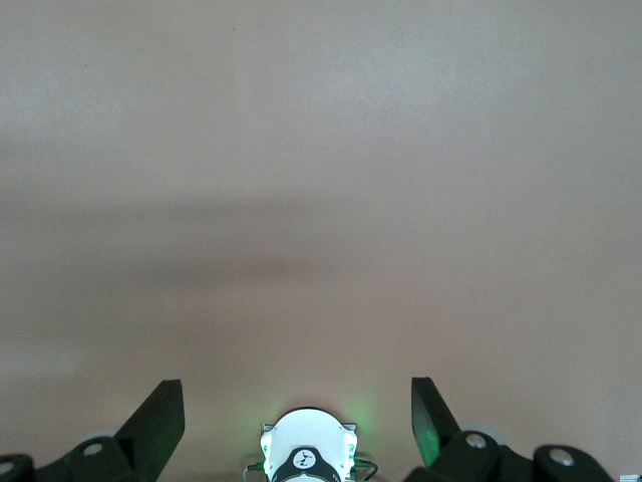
Give the depth of point (528,434) relative to the camera. [centimeters] Format: JSON
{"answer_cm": 77.4}
How far away from the viewer does point (394,150) sit (centimeters)? Format: JSON
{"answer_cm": 61.9}
Where along the depth axis is point (222,342), counting from the camera (centimeters)? Format: JSON
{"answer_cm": 72.3}
What's the camera's distance to point (243,327) (centimeters)? Format: JSON
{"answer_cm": 71.4}
Now find how far point (82,267) is from point (110,330). [centimeters] Format: JSON
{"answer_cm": 12.9}
camera to point (82,267) distance pls
[centimeters] Format: JSON
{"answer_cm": 68.3}
Please tell me the depth of point (110,330) as seen from the camera. [centimeters] Format: JSON
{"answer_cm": 71.9}
